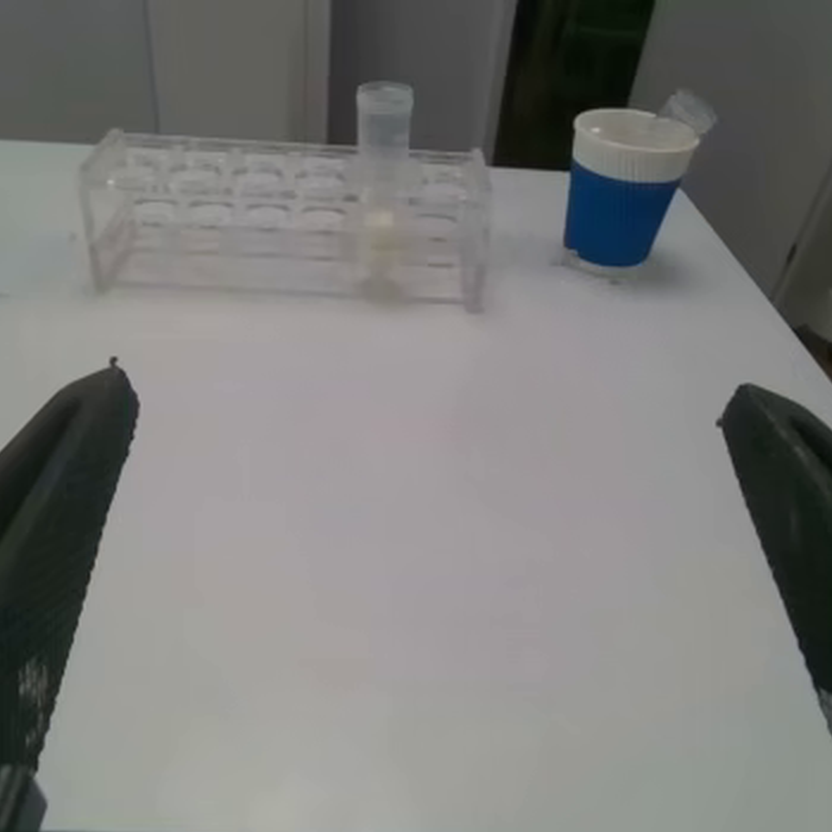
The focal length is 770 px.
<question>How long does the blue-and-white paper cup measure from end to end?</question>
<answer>102 mm</answer>
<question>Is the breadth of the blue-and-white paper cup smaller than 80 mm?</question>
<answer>Yes</answer>
